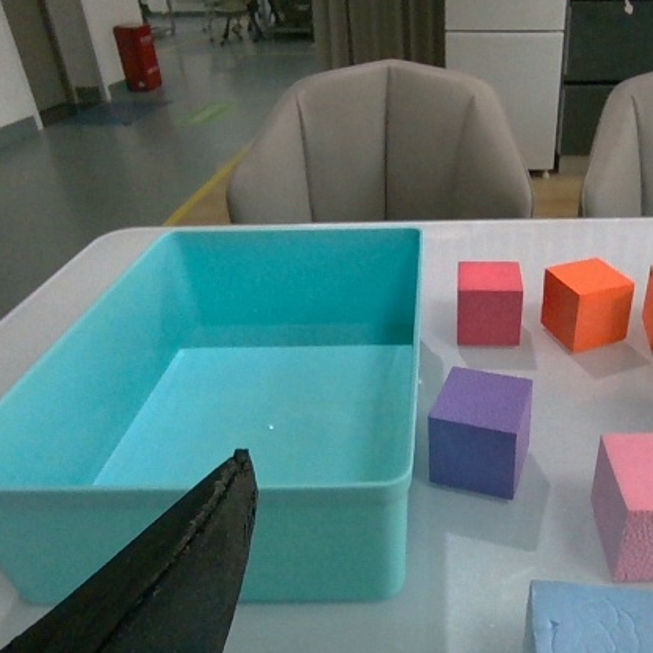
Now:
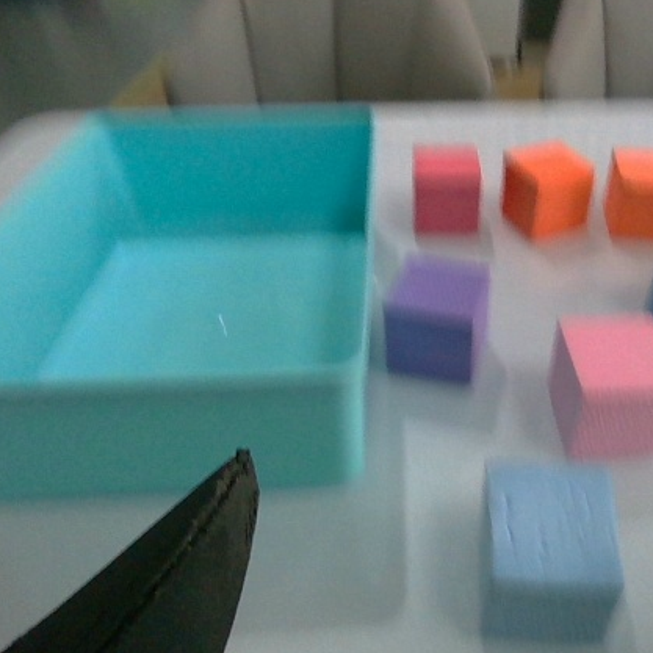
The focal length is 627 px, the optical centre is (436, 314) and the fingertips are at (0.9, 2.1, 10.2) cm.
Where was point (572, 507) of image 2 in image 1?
[620, 636]
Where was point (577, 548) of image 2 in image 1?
out of view
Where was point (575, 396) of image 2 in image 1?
[620, 515]
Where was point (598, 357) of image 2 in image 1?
[643, 475]
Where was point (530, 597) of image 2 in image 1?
out of view
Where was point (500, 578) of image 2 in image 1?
out of view
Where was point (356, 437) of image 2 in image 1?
[398, 552]
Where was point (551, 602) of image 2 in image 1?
out of view
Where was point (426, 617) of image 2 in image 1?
out of view
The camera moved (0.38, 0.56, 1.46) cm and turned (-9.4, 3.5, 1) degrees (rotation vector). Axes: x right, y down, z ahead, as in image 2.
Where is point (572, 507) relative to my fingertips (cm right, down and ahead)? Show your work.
Same point in image 1: (620, 636)
Lens distortion: small
With the camera's turn undone = (620, 636) rotated by (9.4, -3.5, -1) degrees = (573, 509)
Disparity in y = 509 − 507 = 2 px, too small to triangulate
Estimated depth ≈ 28.3 cm
Right of the camera = (x − centre x) × depth / focal length = (572 − 436) × 28.3 / 627 = 6.1 cm
Down from the camera = (y − centre y) × depth / focal length = (507 − 314) × 28.3 / 627 = 8.7 cm
Offset = (right, down, depth) − fingertips = (6.1, 8.7, 28.3) − (0.9, 2.1, 10.2) = (5.2, 6.6, 18.1) cm
Would the fingertips close on that exact spot? no
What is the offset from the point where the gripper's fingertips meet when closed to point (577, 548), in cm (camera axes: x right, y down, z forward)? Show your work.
Same point in image 1: out of view, so can't triangulate
Estimated depth ≈ 26.7 cm
Right of the camera = (x − centre x) × depth / focal length = (577 − 436) × 26.7 / 627 = 6.0 cm
Down from the camera = (y − centre y) × depth / focal length = (548 − 314) × 26.7 / 627 = 10.0 cm
Offset = (right, down, depth) − fingertips = (6.0, 10.0, 26.7) − (0.9, 2.1, 10.2) = (5.1, 7.9, 16.5) cm
Would the fingertips close on that exact spot? no
